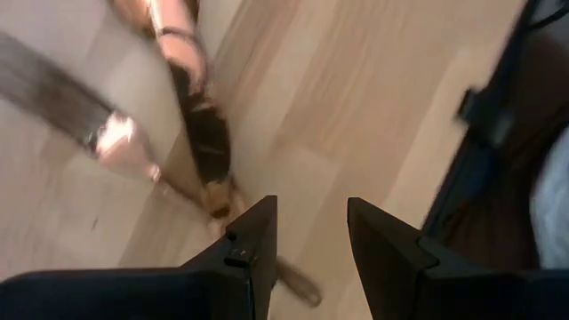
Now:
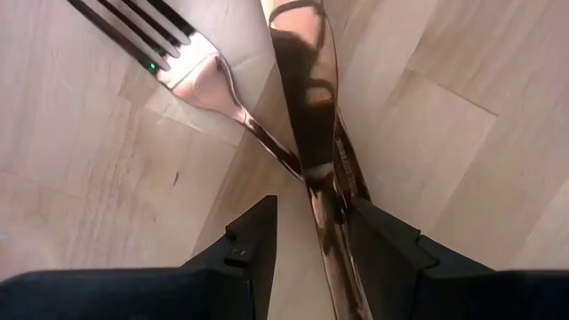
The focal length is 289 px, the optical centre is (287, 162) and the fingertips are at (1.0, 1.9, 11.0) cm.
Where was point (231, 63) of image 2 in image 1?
[147, 133]
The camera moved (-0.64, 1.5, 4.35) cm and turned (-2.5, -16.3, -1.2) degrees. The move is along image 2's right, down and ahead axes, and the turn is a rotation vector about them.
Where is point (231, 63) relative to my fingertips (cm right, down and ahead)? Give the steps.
Same point in image 1: (147, 133)
Lens distortion: small
Without the rotation = (147, 133) rotated by (2.5, 16.3, 1.2) degrees = (239, 121)
Shift in y = 121 - 63 = 58 px
Pixels from centre = 121 - 162 = -41 px
Depth = (focal length · move down - pixels from centre · move ahead) / shift = (289 · 1.5 - (-41) · 4.35) / 58 = (433.5 - (-178.35)) / 58 = 611.85 / 58 = 10.5 cm
Right of the camera = (x - centre x) · depth / focal length = (231 - 287) · 10.5 / 289 = -2.0 cm
Down from the camera = (y - centre y) · depth / focal length = (63 - 162) · 10.5 / 289 = -3.6 cm
From the fingertips = (right, down, depth) - fingertips = (-2.0, -3.6, 10.5) - (1.0, 1.9, 11.0) = (-3.0, -5.5, -0.5) cm
Would closing now pinch that exact spot? no
